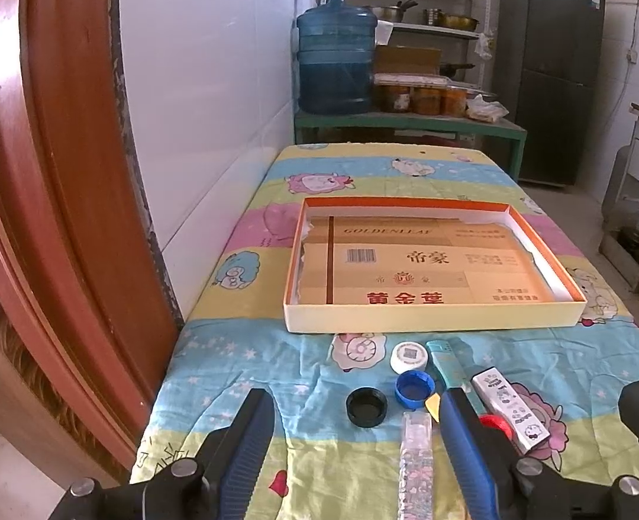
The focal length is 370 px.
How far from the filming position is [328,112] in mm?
1155

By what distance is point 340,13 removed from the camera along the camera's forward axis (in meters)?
0.974

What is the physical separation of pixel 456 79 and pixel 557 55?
0.718 metres

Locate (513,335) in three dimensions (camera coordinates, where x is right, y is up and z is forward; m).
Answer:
(0.184, -0.069, 0.305)

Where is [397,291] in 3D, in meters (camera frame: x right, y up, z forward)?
(0.080, -0.032, 0.366)

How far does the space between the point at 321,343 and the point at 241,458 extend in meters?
0.232

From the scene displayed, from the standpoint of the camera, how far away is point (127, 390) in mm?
270

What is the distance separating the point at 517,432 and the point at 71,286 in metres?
0.336

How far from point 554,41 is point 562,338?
2.163 meters

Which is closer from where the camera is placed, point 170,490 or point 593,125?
point 170,490

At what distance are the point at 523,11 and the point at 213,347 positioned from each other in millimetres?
2301

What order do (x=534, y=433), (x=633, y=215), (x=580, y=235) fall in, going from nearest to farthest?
(x=534, y=433) < (x=633, y=215) < (x=580, y=235)

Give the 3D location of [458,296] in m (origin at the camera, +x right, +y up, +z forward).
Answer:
(0.144, -0.036, 0.357)

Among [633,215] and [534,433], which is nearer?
[534,433]

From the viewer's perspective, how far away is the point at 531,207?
558 millimetres

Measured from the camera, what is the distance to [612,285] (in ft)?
3.831

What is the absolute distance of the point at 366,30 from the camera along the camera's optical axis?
1017 millimetres

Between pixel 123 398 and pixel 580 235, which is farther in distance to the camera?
pixel 580 235

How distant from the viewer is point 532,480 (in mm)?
60

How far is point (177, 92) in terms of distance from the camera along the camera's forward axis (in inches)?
12.42

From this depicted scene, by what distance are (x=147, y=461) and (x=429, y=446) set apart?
0.668 feet

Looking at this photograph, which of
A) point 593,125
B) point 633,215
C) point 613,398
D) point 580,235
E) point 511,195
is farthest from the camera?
point 593,125

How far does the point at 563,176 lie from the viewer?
6.634 feet
